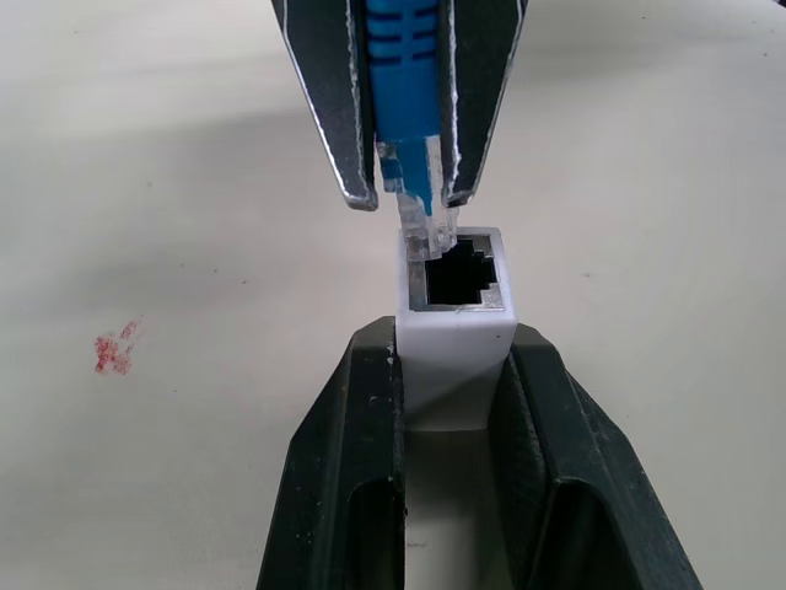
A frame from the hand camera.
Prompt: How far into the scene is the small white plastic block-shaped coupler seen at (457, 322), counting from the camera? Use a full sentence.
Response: The camera is separated from the small white plastic block-shaped coupler seen at (457, 322) by 0.072 meters.

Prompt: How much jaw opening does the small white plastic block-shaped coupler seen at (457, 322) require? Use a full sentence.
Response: The width across the small white plastic block-shaped coupler seen at (457, 322) works out to 0.018 meters.

